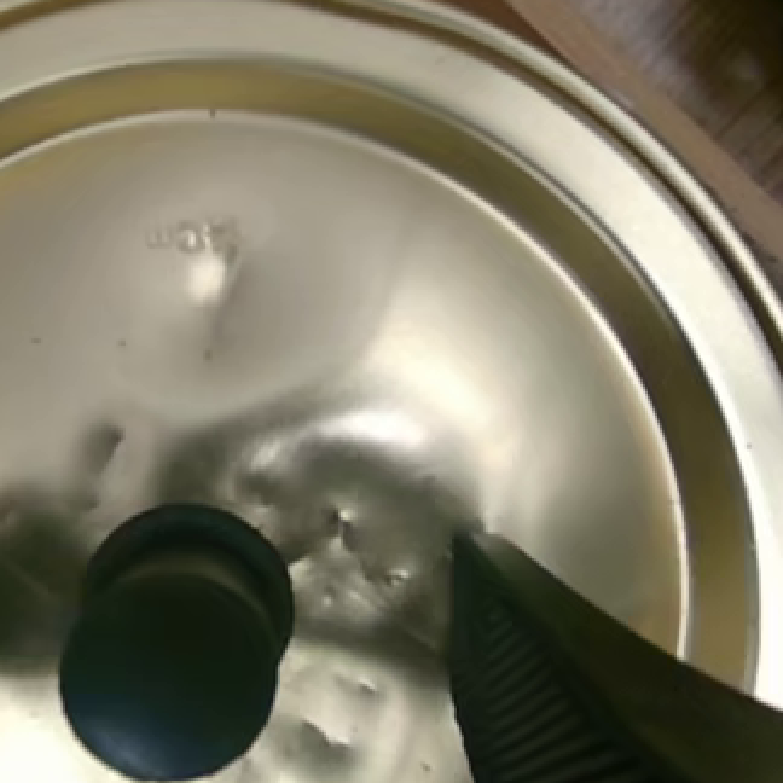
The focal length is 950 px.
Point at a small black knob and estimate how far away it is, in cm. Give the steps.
Location: (177, 641)
Edges: (77, 615), (277, 673)
Apparent size = √((277 - 77)² + (673 - 615)²) = 208 px
Actual size ≈ 2.4 cm
Depth = focal length · actual size / apparent size = 950 · 2.4 / 208 = 11.0 cm
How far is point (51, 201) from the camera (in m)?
0.138
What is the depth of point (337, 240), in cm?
13.6
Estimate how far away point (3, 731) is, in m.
0.139
